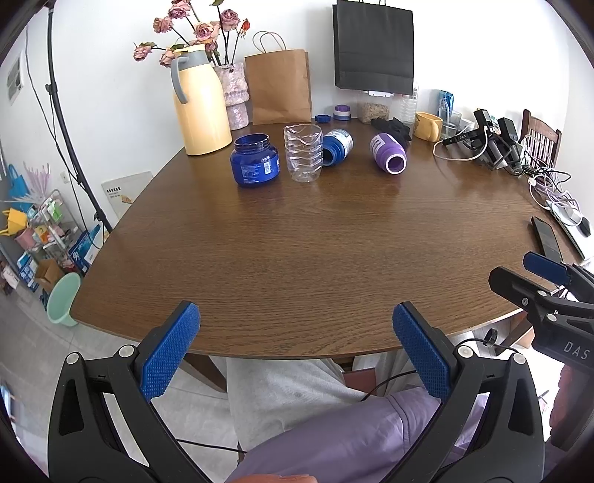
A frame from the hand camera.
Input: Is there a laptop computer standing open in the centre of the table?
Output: No, there is no open laptop in the centre of the table.
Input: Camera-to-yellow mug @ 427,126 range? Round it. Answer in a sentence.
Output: The estimated depth of the yellow mug @ 427,126 from the camera is 54 centimetres.
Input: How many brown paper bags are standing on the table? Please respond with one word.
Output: One
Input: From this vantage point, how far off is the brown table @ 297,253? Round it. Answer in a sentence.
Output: The scene depth at the brown table @ 297,253 is 28 centimetres.
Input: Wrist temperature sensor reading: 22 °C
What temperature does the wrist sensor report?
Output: 22 °C
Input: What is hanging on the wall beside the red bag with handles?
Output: The bag is black, not red.
